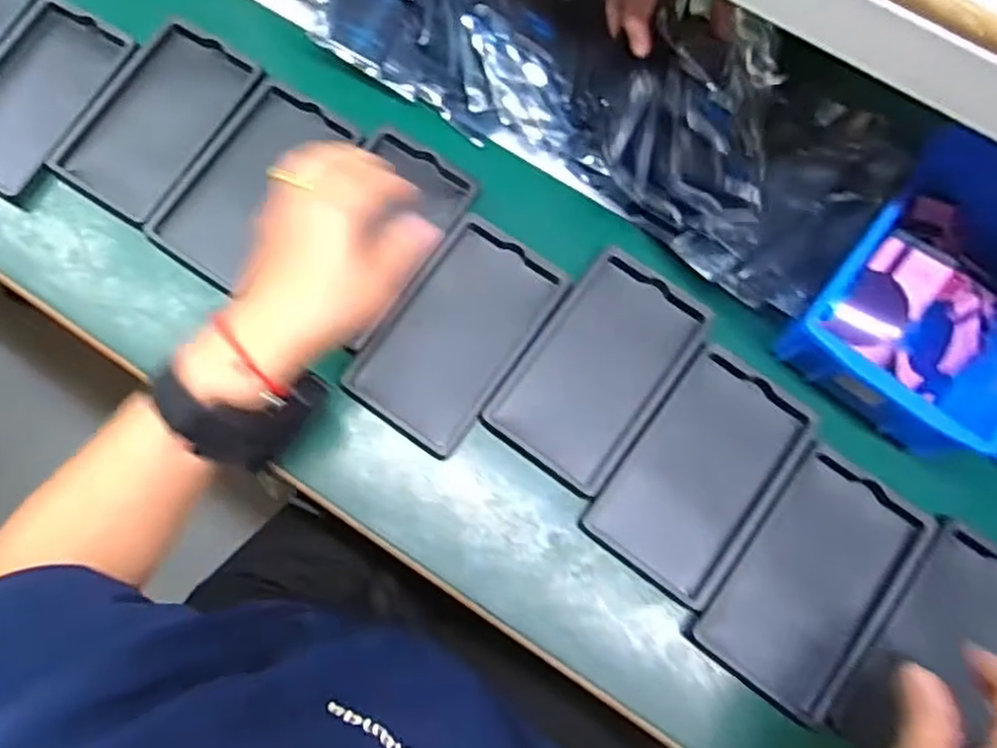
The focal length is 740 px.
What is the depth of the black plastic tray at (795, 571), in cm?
48.3
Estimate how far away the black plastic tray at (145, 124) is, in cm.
57.5
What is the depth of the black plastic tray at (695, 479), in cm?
50.2
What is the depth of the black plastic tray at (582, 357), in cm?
51.9
